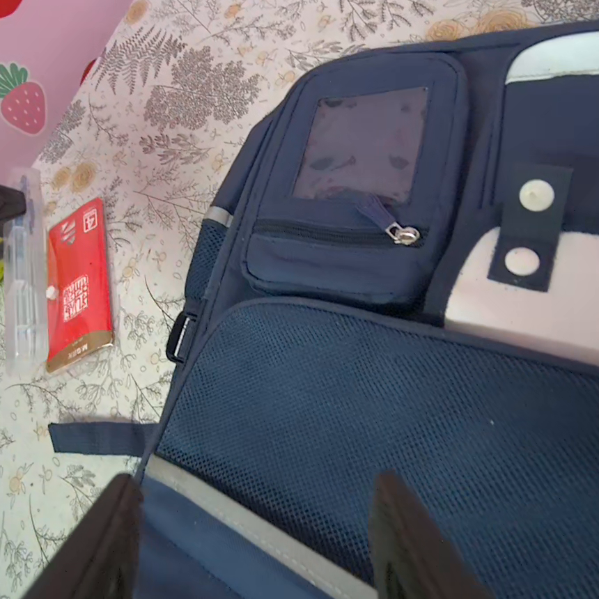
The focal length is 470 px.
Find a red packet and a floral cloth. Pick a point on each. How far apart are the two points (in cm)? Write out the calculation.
Red packet: at (78, 252), depth ~ 49.2 cm
Floral cloth: at (250, 8), depth ~ 52.3 cm
Gap in the image plane ~ 31.1 cm
Depth gap = 52.3 - 49.2 = 3.1 cm
Straight-line distance = sqrt(gap in the image plane**2 + depth gap**2) = sqrt(31.1**2 + 3.1**2) = 31.3 cm
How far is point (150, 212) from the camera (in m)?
0.47
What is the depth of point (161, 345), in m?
0.40
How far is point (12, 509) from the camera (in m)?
0.41
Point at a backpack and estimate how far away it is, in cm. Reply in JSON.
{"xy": [547, 284], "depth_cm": 21.2}
